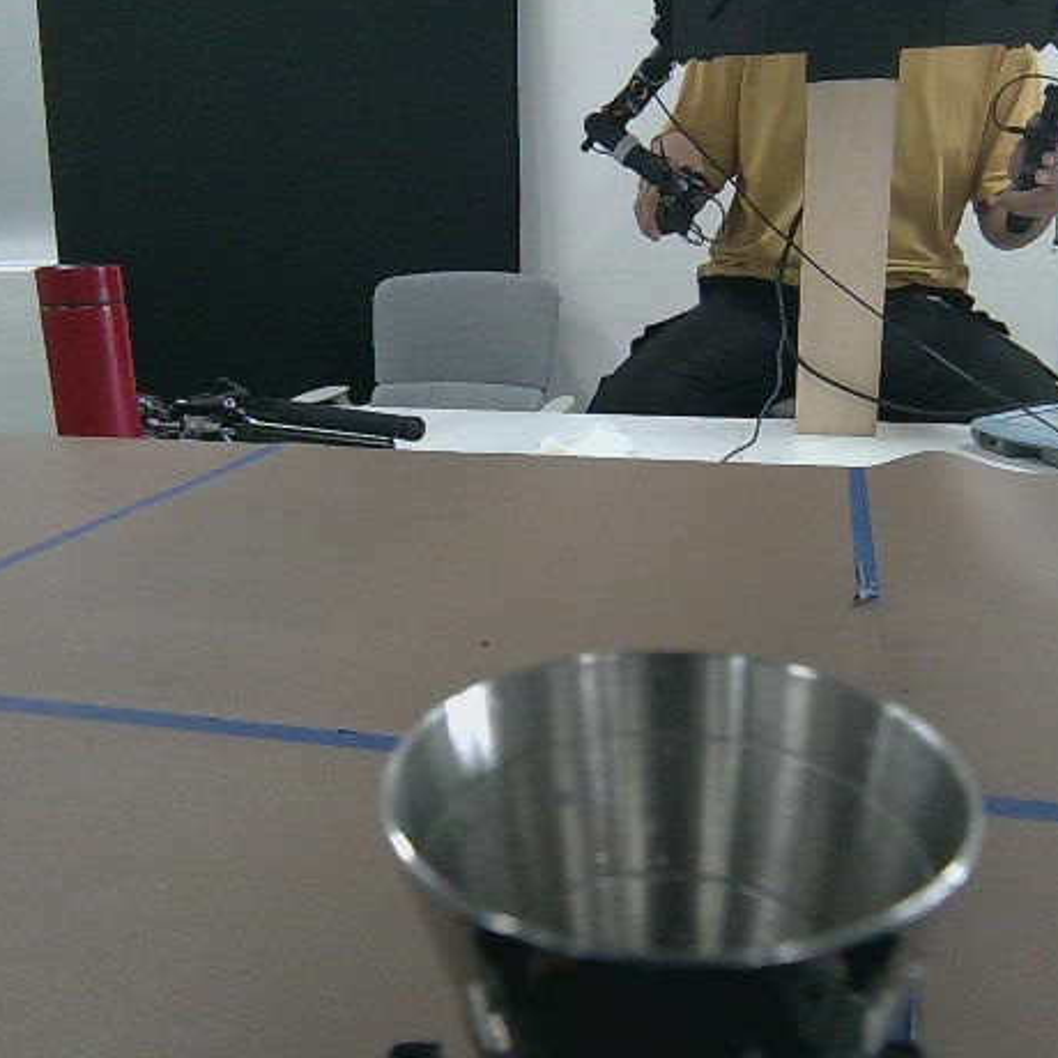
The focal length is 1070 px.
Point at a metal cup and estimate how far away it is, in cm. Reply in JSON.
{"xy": [672, 852], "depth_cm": 11.3}
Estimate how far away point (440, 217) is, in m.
2.48
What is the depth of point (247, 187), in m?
2.53
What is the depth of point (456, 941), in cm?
7.9
